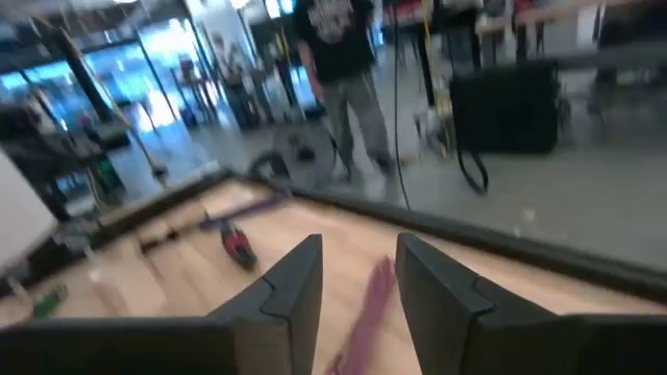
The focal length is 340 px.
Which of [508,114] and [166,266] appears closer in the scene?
[166,266]

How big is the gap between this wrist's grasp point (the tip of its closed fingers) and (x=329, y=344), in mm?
225

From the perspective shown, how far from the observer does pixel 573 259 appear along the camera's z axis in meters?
0.298

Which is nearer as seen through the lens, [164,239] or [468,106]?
[164,239]

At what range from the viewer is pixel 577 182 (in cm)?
179.7

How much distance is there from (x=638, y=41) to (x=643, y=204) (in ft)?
3.312

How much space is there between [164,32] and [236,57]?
87.6 cm

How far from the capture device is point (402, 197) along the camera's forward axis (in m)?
2.123

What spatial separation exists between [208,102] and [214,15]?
104.3 centimetres

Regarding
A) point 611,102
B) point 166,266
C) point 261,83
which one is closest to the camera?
point 166,266

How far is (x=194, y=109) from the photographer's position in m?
4.385

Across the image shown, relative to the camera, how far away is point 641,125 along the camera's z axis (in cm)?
216.0

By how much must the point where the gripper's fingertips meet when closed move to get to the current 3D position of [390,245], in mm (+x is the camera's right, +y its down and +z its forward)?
(61, 48, 295)

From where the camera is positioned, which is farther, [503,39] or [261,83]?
[261,83]

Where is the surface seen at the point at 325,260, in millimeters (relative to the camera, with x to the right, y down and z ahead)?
(-6, 86, 410)

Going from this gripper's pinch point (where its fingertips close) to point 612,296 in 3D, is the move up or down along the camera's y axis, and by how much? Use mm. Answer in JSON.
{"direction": "down", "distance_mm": 68}

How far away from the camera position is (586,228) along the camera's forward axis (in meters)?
1.490

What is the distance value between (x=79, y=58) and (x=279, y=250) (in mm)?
1298

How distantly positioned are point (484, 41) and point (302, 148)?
5.166ft

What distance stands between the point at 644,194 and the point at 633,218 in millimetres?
225

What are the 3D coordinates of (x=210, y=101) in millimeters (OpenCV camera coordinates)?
(-1572, -1149, 4386)

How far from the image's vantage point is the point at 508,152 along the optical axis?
2.212m

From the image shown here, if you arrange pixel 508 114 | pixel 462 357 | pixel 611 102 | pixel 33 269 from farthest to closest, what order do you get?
pixel 611 102 > pixel 508 114 > pixel 33 269 > pixel 462 357

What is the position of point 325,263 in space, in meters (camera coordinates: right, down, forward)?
(-0.006, 0.088, 0.407)

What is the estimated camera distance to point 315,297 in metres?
0.079

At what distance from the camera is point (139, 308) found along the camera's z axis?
1.384 feet

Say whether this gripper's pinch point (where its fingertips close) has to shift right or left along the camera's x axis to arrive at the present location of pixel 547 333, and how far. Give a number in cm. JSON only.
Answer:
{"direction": "right", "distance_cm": 1.8}
